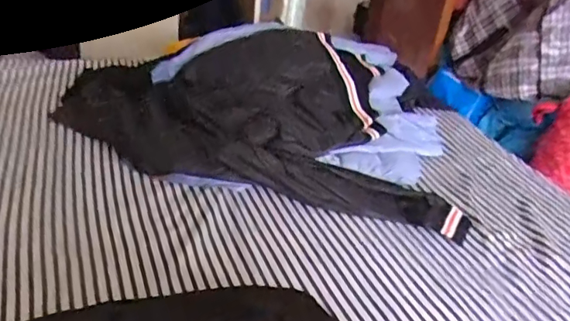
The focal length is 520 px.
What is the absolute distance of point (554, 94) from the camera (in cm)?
195.1

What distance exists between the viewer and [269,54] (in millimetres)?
1294

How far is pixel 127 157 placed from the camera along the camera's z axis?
116.1 cm

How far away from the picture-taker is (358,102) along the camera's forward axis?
1333 millimetres

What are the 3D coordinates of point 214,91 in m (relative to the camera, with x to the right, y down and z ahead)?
(-0.163, -0.159, 1.217)

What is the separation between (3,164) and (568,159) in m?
1.757

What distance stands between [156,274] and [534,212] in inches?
30.90

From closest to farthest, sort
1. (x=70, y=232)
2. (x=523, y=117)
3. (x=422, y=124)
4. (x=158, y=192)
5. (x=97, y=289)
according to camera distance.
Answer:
(x=97, y=289) < (x=70, y=232) < (x=158, y=192) < (x=422, y=124) < (x=523, y=117)

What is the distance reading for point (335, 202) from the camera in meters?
1.070

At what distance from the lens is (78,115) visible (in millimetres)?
1276

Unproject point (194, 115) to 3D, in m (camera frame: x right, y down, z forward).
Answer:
(-0.205, -0.101, 1.193)

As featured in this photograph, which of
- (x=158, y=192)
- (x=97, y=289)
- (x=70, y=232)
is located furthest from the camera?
(x=158, y=192)

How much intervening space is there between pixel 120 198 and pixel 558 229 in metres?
0.892

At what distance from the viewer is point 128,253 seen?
92.7 cm

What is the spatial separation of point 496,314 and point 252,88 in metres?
0.708

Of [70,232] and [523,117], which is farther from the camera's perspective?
[523,117]

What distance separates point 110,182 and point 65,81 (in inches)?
18.61

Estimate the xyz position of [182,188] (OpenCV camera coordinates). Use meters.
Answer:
(-0.215, 0.059, 1.097)

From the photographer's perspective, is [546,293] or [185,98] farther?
[185,98]

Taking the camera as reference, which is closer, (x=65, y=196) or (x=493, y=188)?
(x=65, y=196)

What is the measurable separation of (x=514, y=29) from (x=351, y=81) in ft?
3.348

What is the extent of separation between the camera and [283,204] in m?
1.072

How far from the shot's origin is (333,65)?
1.364m
